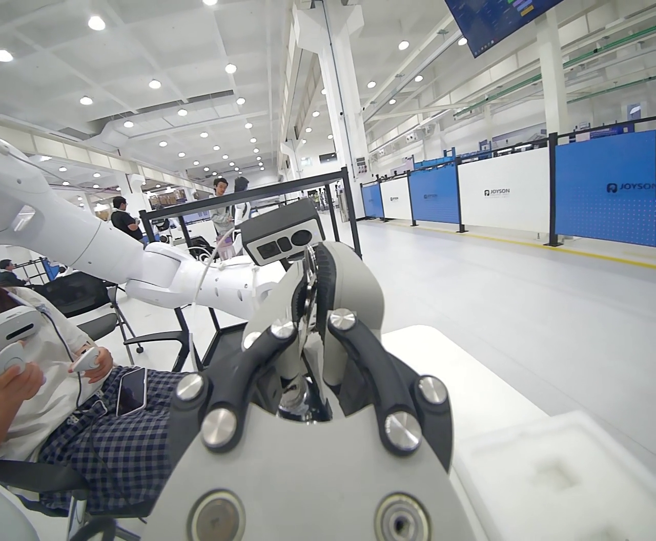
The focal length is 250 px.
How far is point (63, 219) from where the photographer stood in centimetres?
37.0

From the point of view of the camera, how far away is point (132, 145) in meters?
5.512

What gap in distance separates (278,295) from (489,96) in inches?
256.92

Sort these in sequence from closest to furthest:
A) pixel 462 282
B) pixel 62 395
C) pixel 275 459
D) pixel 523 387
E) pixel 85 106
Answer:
pixel 275 459
pixel 62 395
pixel 523 387
pixel 462 282
pixel 85 106

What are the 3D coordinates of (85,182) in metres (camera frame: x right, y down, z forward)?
(-5.682, -1.985, 5.831)

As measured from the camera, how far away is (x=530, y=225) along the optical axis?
10.088 feet

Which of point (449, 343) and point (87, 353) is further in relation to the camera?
point (87, 353)

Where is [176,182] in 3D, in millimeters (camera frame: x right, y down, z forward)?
(-3525, -2021, 6160)

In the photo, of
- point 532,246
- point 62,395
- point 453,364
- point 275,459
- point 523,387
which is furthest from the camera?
point 532,246

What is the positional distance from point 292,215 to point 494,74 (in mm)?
6295

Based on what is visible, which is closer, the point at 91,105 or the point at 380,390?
the point at 380,390

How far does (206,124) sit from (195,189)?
5.290 ft

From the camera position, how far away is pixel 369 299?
3.99 inches

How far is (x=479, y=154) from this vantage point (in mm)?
3607

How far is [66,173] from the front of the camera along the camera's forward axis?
5.349 m

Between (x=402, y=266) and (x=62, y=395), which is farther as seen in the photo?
(x=402, y=266)

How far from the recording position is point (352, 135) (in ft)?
12.527

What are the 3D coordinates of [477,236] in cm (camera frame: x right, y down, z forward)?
(247.6, -38.1, 362.1)

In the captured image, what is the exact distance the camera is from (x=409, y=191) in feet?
17.038

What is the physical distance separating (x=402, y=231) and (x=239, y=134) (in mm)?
4858

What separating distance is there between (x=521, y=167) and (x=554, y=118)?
0.759 m

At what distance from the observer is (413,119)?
5.889 metres

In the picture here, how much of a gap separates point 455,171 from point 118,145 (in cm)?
695.6
